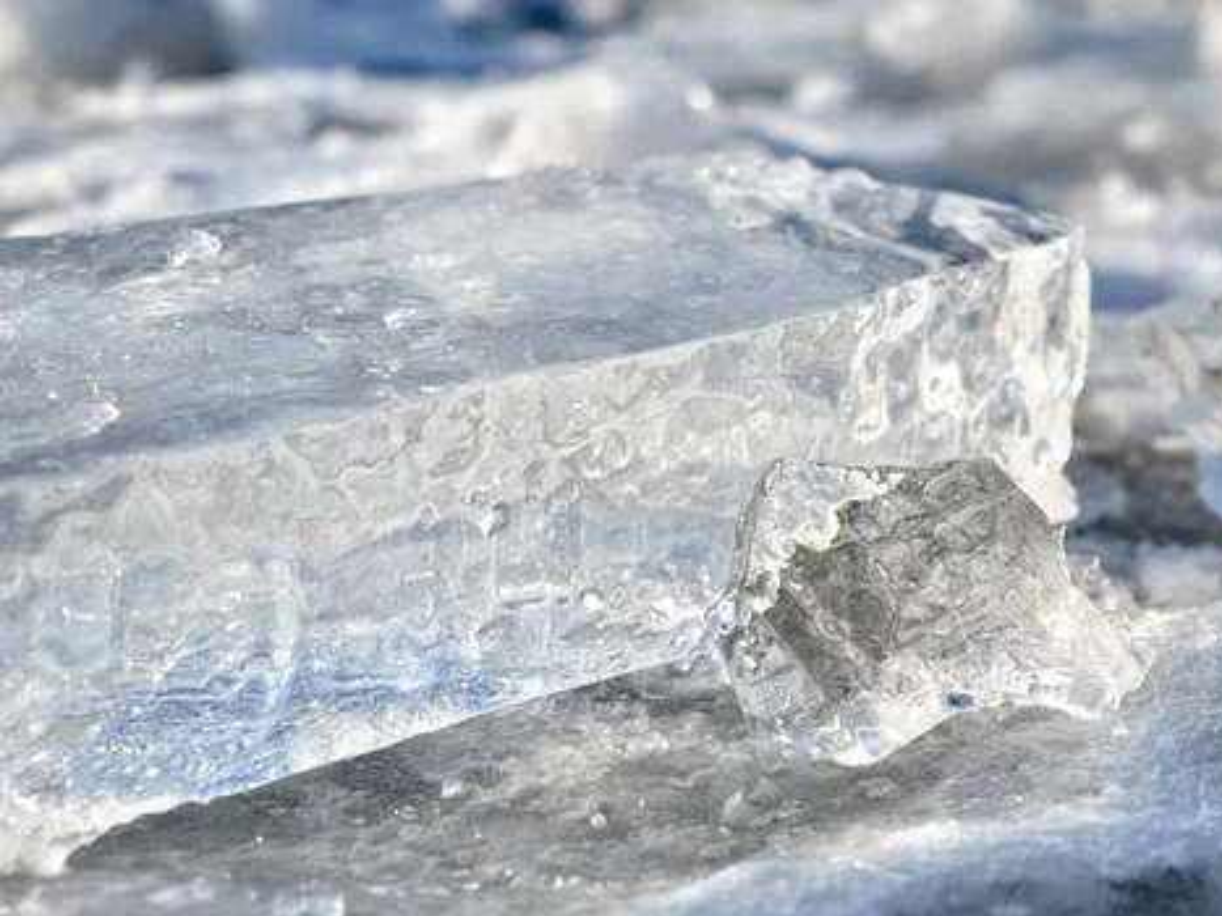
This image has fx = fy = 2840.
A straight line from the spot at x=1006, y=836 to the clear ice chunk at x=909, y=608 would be 8.9 cm long.
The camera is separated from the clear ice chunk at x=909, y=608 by 87.6 cm.
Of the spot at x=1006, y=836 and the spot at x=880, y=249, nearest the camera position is the spot at x=1006, y=836.
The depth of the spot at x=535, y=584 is 89.9 cm.
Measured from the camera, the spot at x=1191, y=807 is 83.1 cm away.
